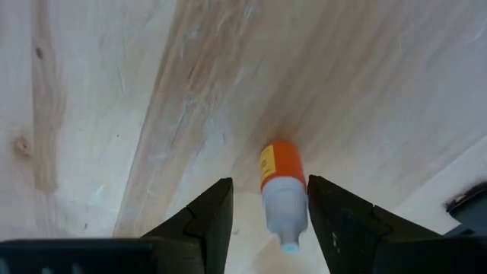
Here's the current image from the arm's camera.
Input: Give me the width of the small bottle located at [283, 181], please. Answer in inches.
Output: 0.7 in
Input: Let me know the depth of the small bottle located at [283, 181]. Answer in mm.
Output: 95 mm
